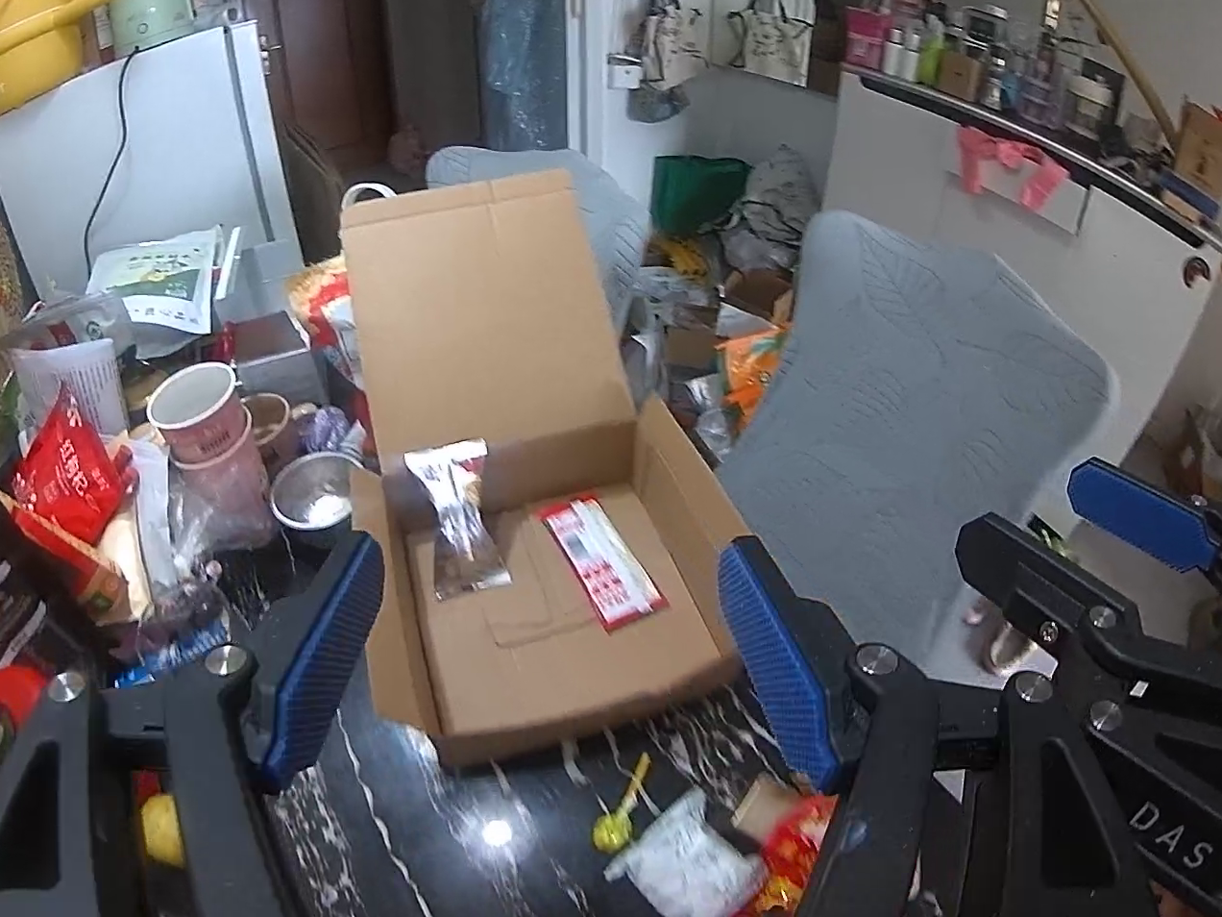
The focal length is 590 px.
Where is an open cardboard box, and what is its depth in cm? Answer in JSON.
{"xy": [597, 657], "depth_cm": 42.9}
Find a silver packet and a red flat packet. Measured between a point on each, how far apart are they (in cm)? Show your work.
Silver packet: at (456, 519), depth ≈ 45.9 cm
Red flat packet: at (604, 574), depth ≈ 48.0 cm
Difference across the image ≈ 13.2 cm
Depth difference = 48.0 - 45.9 = 2.1 cm
Total distance = √(difference across the image² + depth difference²) = √(13.2² + 2.1²) = 13.4 cm
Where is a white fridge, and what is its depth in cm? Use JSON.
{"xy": [134, 158], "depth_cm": 71.9}
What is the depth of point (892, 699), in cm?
6.1
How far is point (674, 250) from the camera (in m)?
2.256
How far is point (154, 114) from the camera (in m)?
0.702
